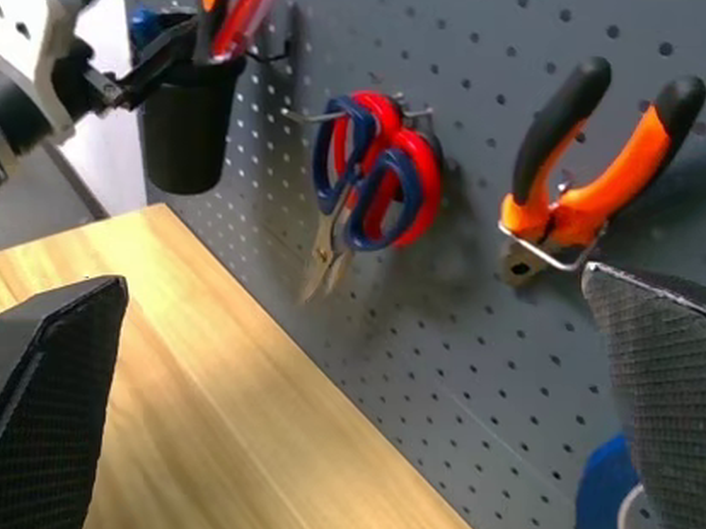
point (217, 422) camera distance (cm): 54.4
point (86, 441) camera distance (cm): 8.3
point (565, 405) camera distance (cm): 39.5
